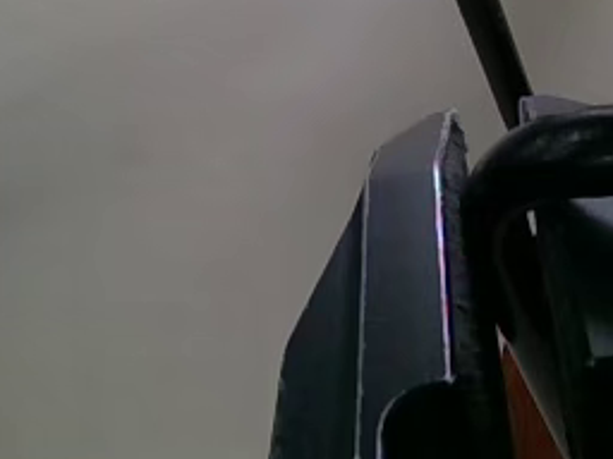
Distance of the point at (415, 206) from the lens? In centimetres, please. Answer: 7.9
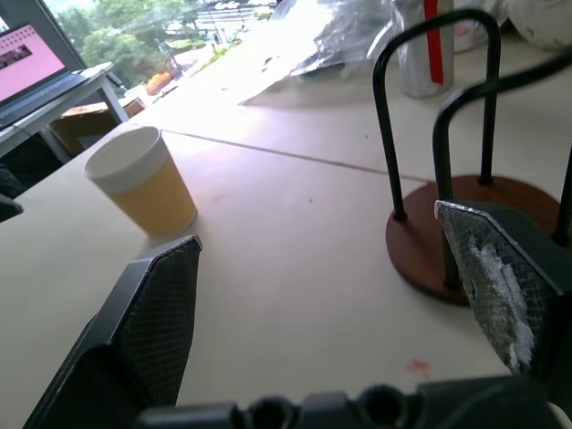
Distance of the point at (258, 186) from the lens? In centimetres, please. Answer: 33.7
